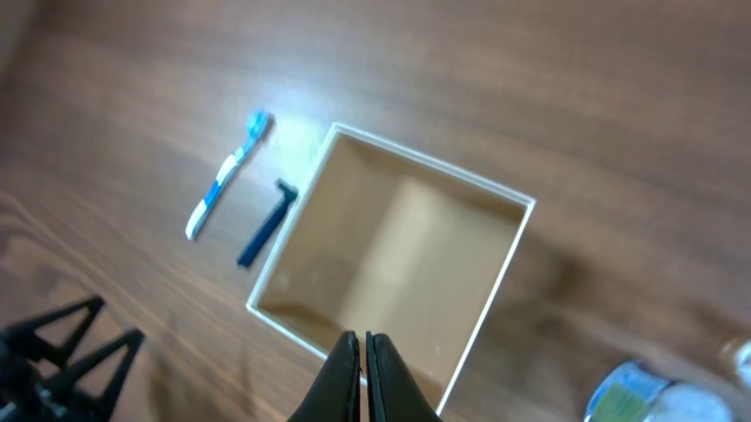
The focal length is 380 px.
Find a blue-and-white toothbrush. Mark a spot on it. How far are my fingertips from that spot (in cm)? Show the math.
Where the fingertips would meet: pixel (371, 349), depth ≈ 9.5 cm
Blue-and-white toothbrush: pixel (259, 121), depth ≈ 48.9 cm
Ahead = object depth − fingertip depth = 48.9 − 9.5 = 39.4 cm
Right of the fingertips ≈ -14.4 cm
Down from the fingertips ≈ -14.9 cm
Total distance = √(ahead² + right² + down²) = √(39.4² + (-14.4)² + (-14.9)²) = 44.5 cm
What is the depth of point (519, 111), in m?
0.409
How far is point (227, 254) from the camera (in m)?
0.470
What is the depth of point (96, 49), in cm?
60.3
